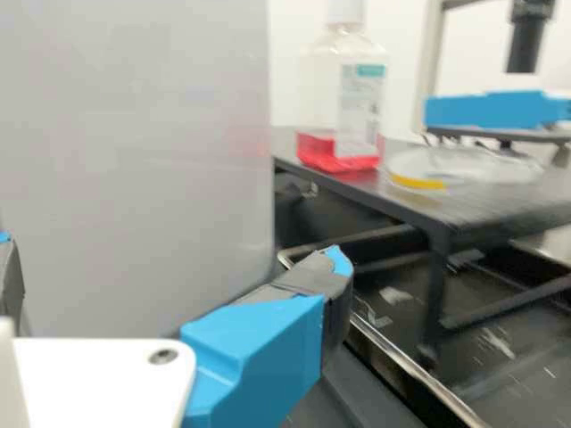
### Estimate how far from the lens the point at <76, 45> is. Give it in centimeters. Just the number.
25.6

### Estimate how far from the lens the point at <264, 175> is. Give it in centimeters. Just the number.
41.9

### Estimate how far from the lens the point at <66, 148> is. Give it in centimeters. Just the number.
26.6

